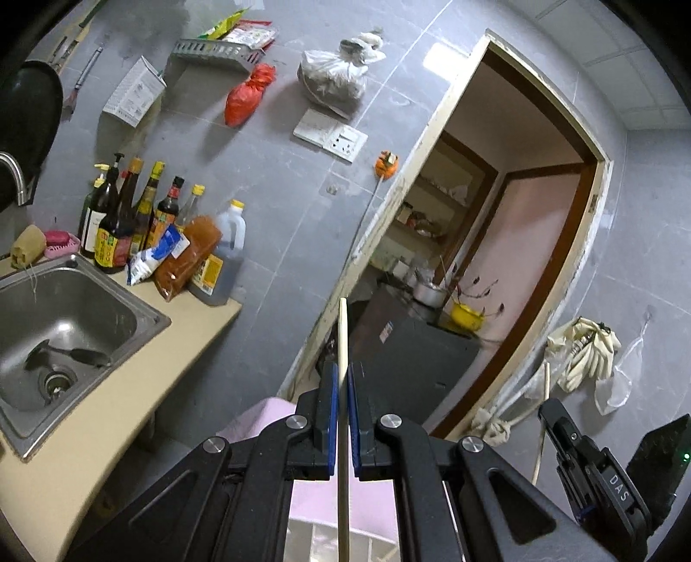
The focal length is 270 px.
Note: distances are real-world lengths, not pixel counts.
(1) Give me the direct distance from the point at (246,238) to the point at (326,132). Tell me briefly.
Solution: Roughly 341 millimeters.
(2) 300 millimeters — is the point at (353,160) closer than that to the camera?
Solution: no
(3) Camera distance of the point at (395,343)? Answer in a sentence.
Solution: It's roughly 1167 millimeters from the lens.
